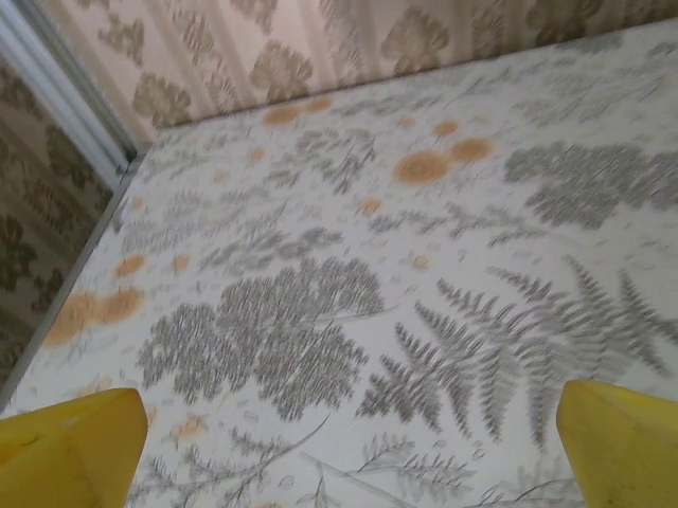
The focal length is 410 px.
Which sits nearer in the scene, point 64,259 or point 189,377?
point 189,377

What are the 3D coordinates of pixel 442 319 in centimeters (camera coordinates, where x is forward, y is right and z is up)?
(22.6, 5.5, -3.5)

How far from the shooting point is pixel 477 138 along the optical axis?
1.072 ft

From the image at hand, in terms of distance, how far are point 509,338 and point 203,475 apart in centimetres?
16.6

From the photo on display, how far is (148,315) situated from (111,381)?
47 millimetres

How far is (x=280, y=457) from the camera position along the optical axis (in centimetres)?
19.6

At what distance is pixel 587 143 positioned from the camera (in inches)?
11.57

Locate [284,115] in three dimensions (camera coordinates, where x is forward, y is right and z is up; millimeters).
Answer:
(426, -60, 144)

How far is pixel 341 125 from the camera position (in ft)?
1.268

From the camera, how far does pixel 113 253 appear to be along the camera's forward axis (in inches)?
13.17

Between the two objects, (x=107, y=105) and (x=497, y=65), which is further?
(x=107, y=105)

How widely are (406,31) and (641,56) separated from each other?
208 millimetres

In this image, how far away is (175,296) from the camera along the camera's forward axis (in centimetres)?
28.5

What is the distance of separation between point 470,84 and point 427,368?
289 mm

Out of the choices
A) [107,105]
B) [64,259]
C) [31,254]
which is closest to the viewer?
[31,254]

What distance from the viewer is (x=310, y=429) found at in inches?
7.97

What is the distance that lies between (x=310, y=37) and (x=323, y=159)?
0.487ft

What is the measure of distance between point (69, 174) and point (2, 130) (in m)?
0.073

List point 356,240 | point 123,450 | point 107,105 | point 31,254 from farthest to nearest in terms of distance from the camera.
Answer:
point 107,105, point 31,254, point 356,240, point 123,450

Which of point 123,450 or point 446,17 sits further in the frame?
point 446,17

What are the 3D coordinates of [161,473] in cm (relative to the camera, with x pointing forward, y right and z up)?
(20.4, -9.0, -10.9)

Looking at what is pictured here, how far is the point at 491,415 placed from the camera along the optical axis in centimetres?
18.8

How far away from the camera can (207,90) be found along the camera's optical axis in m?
0.454
